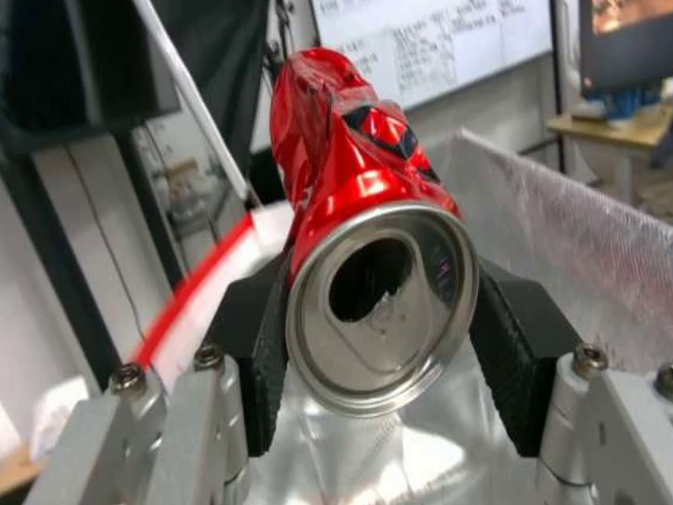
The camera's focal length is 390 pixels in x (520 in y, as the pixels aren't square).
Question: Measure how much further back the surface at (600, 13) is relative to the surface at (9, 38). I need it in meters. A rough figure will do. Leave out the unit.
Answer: 0.38

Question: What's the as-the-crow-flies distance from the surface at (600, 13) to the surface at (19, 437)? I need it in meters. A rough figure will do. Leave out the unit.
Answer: 1.50

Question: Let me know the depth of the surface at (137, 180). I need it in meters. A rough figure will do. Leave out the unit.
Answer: 1.12

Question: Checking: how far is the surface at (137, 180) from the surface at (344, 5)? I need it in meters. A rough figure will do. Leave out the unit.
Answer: 1.59

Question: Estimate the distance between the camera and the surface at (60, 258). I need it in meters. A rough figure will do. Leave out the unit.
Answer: 0.71

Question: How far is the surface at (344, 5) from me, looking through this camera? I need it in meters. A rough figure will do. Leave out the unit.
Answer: 2.25

